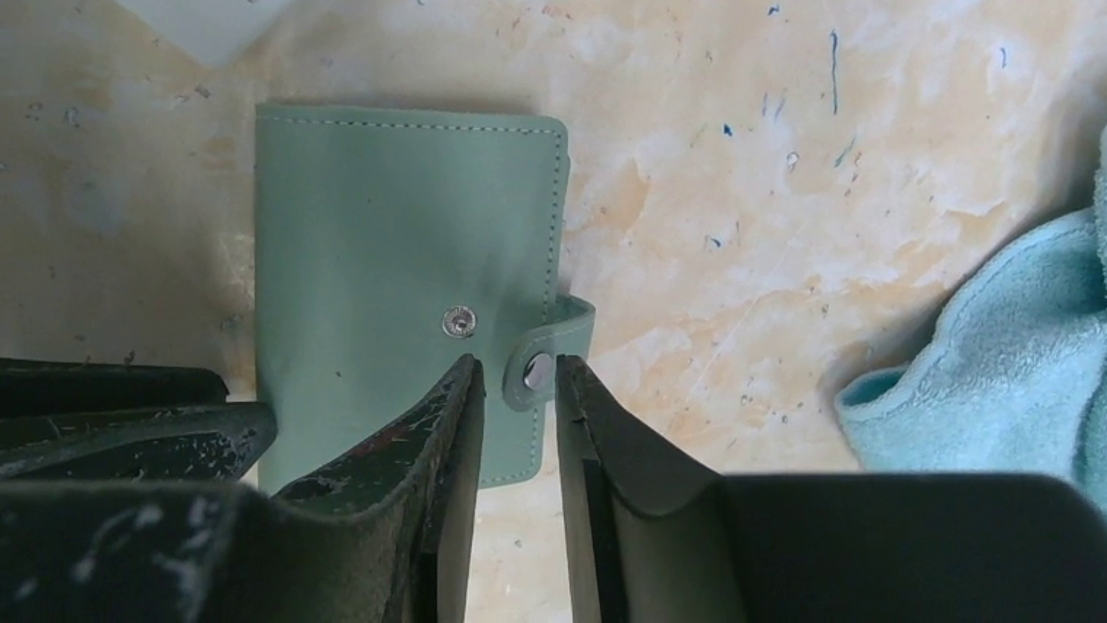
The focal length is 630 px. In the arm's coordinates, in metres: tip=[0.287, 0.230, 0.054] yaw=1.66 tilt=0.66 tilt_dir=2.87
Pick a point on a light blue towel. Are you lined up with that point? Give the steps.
Light blue towel: pixel (1024, 393)
Where the gripper would land if lowered straight down: (503, 336)
Offset right in the picture ≈ 0.185 m
Offset up in the picture ≈ -0.035 m
Picture right, in the arm's axes = (cos(yaw), sin(yaw)) = (cos(1.66), sin(1.66)) = (-0.089, 0.996)
Picture up, in the arm's axes = (-sin(yaw), cos(yaw)) = (-0.996, -0.089)
Move = offset right × picture right + offset up × picture up = 0.185 × (-0.089, 0.996) + (-0.035) × (-0.996, -0.089) = (0.018, 0.187) m
Target = tip + move = (0.287, 0.230) + (0.018, 0.187) = (0.305, 0.417) m
Distance to move = √(0.018² + 0.187²) = 0.188 m
Lined up (within 0.02 m)? 0.188 ≥ 0.02, so no
